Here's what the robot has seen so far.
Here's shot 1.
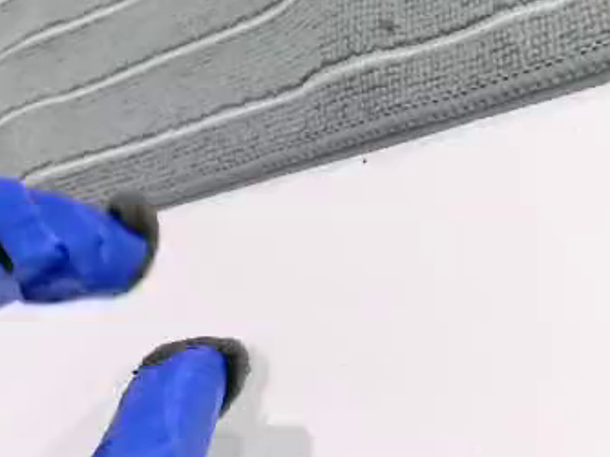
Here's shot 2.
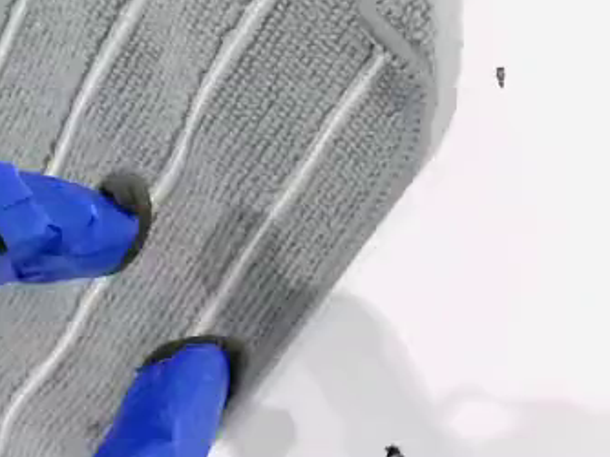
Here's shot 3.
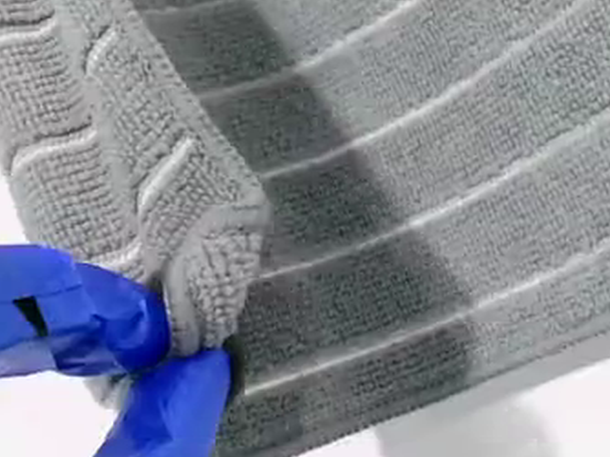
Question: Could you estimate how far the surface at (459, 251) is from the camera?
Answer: 6.7 in

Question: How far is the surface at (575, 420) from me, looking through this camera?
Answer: 7.9 in

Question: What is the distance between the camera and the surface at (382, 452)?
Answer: 9.3 in

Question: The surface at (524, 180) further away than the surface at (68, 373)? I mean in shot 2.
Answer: no

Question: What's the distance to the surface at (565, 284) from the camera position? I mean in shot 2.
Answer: 5.7 in

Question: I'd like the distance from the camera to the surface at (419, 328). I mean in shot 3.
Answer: 6.6 in

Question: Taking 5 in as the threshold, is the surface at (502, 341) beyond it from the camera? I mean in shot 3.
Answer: yes

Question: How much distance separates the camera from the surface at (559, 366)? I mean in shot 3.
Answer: 7.9 in

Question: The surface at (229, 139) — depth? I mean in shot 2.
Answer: 5.9 in

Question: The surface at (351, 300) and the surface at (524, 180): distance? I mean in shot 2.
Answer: 1.6 in

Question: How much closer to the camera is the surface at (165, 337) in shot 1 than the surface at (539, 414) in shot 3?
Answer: 1.4 in

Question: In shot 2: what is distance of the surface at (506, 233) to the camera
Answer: 5.8 in

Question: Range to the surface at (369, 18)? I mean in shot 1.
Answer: 6.5 in

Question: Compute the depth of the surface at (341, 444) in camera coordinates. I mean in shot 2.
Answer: 6.6 in

